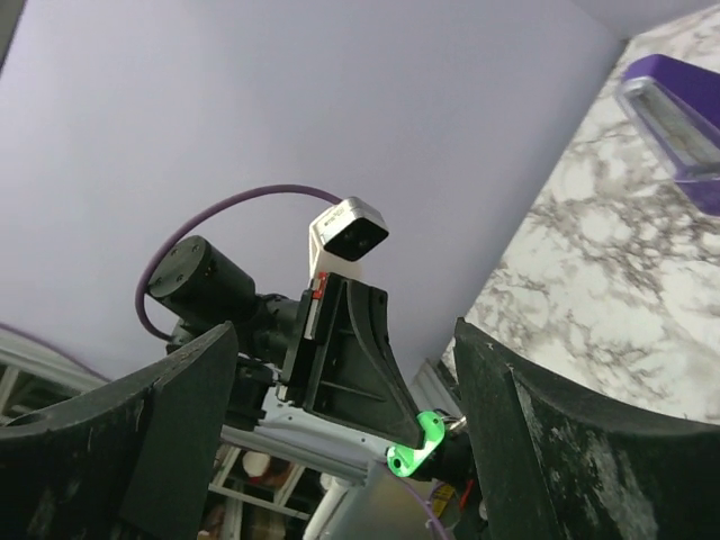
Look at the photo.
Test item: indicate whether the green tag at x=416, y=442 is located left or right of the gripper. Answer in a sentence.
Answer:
Relative to my fingers, the green tag at x=416, y=442 is on my right.
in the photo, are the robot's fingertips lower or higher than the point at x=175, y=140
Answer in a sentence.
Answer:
The robot's fingertips are lower in the photo.
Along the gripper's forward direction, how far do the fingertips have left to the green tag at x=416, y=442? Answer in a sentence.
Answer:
Ignoring sideways offset, the green tag at x=416, y=442 is ahead of the fingertips along the gripper's pointing direction by 0.6 inches.
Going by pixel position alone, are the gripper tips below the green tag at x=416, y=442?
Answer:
No.
